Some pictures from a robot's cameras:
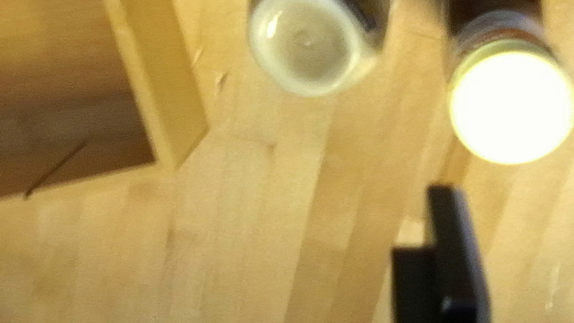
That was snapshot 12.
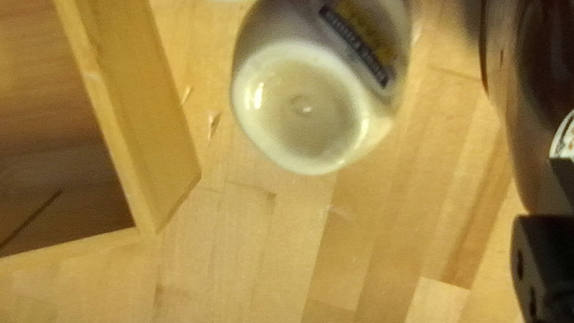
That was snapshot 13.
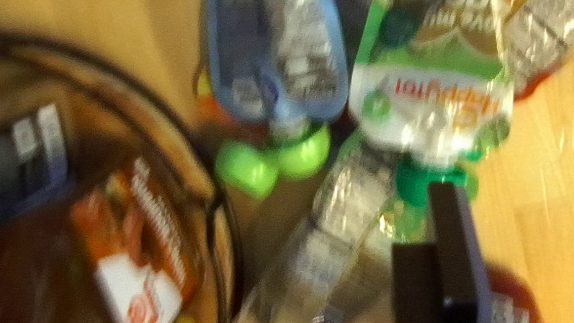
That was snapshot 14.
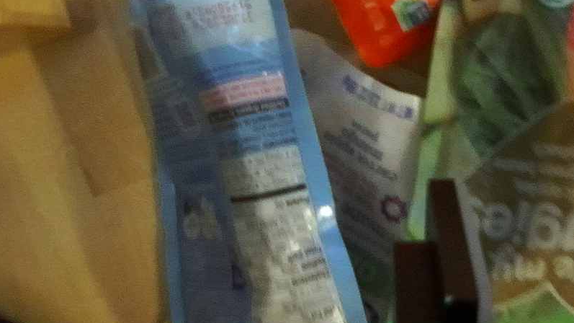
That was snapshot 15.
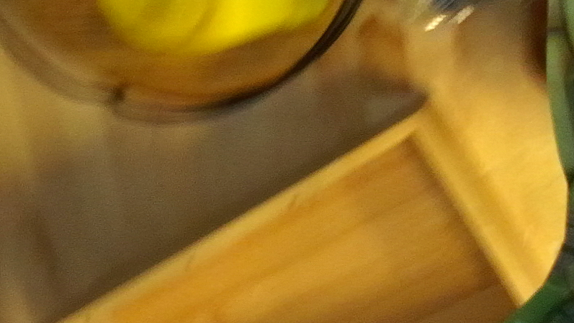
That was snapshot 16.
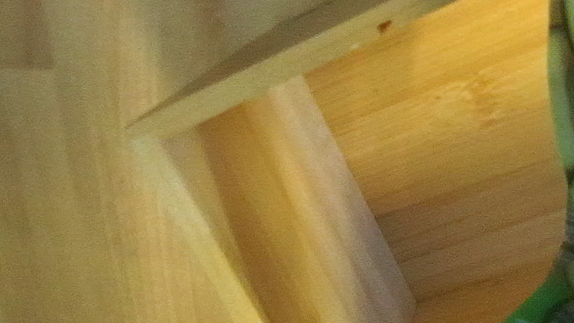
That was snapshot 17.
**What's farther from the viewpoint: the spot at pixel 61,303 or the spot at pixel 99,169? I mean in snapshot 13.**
the spot at pixel 61,303

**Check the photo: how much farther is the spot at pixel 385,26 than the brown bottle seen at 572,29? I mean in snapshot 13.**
5.8 cm

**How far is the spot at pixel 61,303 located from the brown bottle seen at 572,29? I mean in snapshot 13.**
35.6 cm

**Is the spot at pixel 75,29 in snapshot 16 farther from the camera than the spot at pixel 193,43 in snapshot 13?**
yes

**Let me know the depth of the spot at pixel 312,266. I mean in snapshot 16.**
46.4 cm

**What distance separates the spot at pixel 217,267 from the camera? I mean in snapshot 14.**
38.8 cm

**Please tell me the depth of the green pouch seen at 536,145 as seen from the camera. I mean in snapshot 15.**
18.2 cm

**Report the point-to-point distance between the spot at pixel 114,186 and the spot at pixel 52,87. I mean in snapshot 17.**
5.4 cm

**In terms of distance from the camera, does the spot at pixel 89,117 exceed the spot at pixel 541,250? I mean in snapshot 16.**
yes

